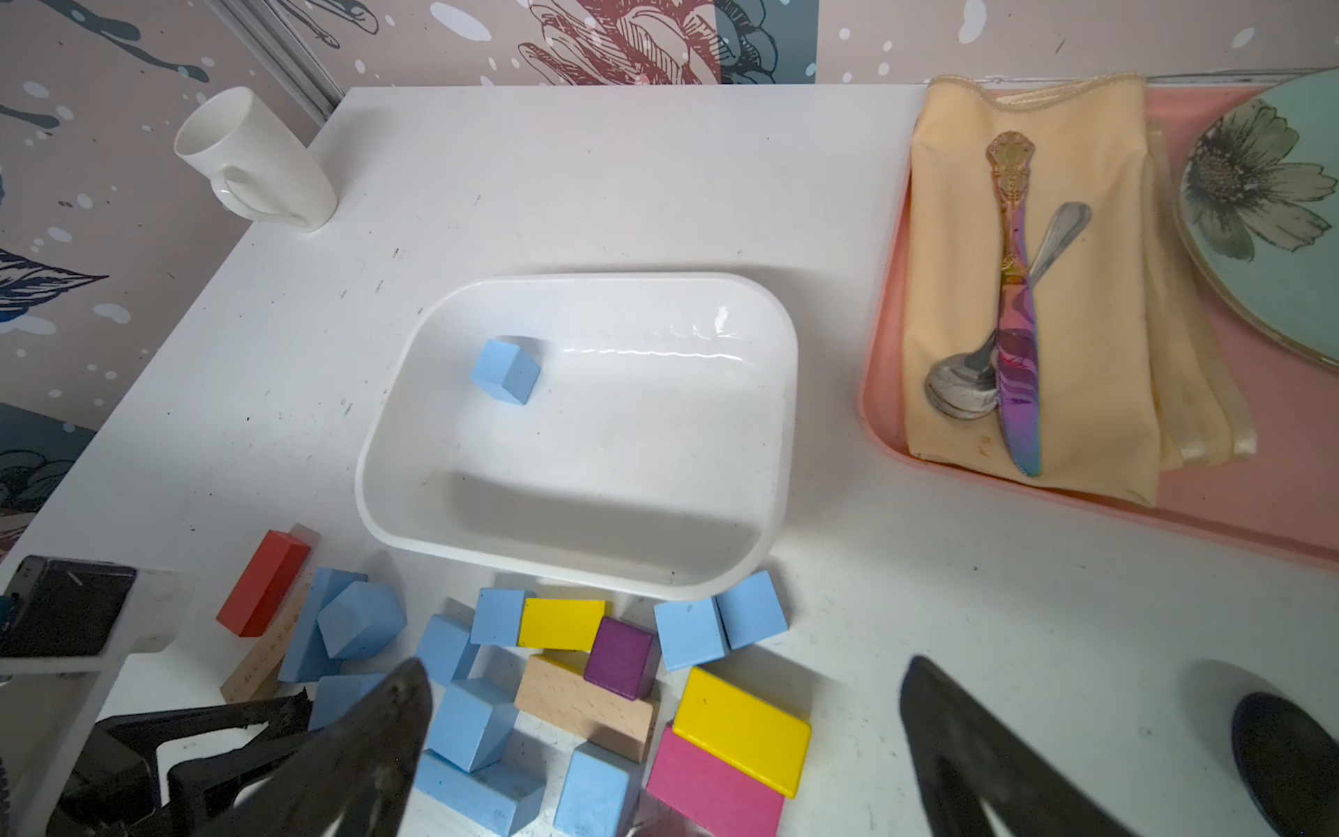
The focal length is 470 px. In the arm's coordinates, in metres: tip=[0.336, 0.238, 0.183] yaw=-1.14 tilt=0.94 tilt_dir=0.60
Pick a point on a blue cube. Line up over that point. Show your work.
Blue cube: at (504, 373)
Going straight down, the gripper lands at: (741, 673)
Offset right in the image ≈ -0.145 m
Offset up in the image ≈ 0.166 m
Image right, in the arm's axes = (cos(yaw), sin(yaw)) = (cos(-1.14), sin(-1.14)) = (0.418, -0.909)
Image up, in the arm's axes = (-sin(yaw), cos(yaw)) = (0.909, 0.418)
Move = offset right × image right + offset up × image up = -0.145 × (0.418, -0.909) + 0.166 × (0.909, 0.418) = (0.090, 0.201) m
Target = tip + move = (0.336, 0.238) + (0.090, 0.201) = (0.426, 0.439) m
Distance to move = √(0.090² + 0.201²) = 0.220 m
Lined up before the move (within 0.02 m)? 0.220 ≥ 0.02, so no
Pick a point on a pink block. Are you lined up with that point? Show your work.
Pink block: at (694, 782)
Going straight down, the gripper lands at: (741, 673)
Offset right in the image ≈ -0.023 m
Offset up in the image ≈ -0.042 m
Image right, in the arm's axes = (cos(yaw), sin(yaw)) = (cos(-1.14), sin(-1.14)) = (0.418, -0.909)
Image up, in the arm's axes = (-sin(yaw), cos(yaw)) = (0.909, 0.418)
Move = offset right × image right + offset up × image up = -0.023 × (0.418, -0.909) + (-0.042) × (0.909, 0.418) = (-0.048, 0.003) m
Target = tip + move = (0.336, 0.238) + (-0.048, 0.003) = (0.288, 0.241) m
Distance to move = √((-0.048)² + 0.003²) = 0.048 m
Lined up (within 0.02 m)? 0.048 ≥ 0.02, so no
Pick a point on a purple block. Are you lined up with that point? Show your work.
Purple block: at (625, 652)
Going straight down, the gripper lands at: (741, 673)
Offset right in the image ≈ -0.054 m
Offset up in the image ≈ 0.009 m
Image right, in the arm's axes = (cos(yaw), sin(yaw)) = (cos(-1.14), sin(-1.14)) = (0.418, -0.909)
Image up, in the arm's axes = (-sin(yaw), cos(yaw)) = (0.909, 0.418)
Move = offset right × image right + offset up × image up = -0.054 × (0.418, -0.909) + 0.009 × (0.909, 0.418) = (-0.014, 0.053) m
Target = tip + move = (0.336, 0.238) + (-0.014, 0.053) = (0.322, 0.291) m
Distance to move = √((-0.014)² + 0.053²) = 0.055 m
Lined up (within 0.02 m)? 0.055 ≥ 0.02, so no
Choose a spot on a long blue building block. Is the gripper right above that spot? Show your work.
Long blue building block: at (309, 664)
Going straight down, the gripper lands at: (741, 673)
Offset right in the image ≈ -0.254 m
Offset up in the image ≈ 0.001 m
Image right, in the arm's axes = (cos(yaw), sin(yaw)) = (cos(-1.14), sin(-1.14)) = (0.418, -0.909)
Image up, in the arm's axes = (-sin(yaw), cos(yaw)) = (0.909, 0.418)
Move = offset right × image right + offset up × image up = -0.254 × (0.418, -0.909) + 0.001 × (0.909, 0.418) = (-0.105, 0.231) m
Target = tip + move = (0.336, 0.238) + (-0.105, 0.231) = (0.231, 0.469) m
Distance to move = √((-0.105)² + 0.231²) = 0.254 m
Lined up (within 0.02 m)? 0.254 ≥ 0.02, so no
